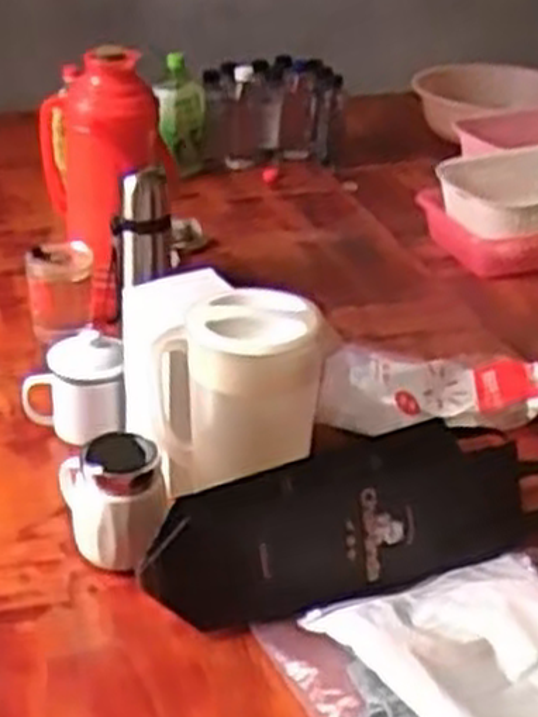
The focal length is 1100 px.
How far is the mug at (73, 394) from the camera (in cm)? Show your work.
Edges: (79, 330), (79, 447)
True span: about 13.0 cm
Span in pixels = 447 - 330 = 117 px
Distance = focal length * true span / span in pixels = 1100 * 13.0 / 117 = 122.2 cm
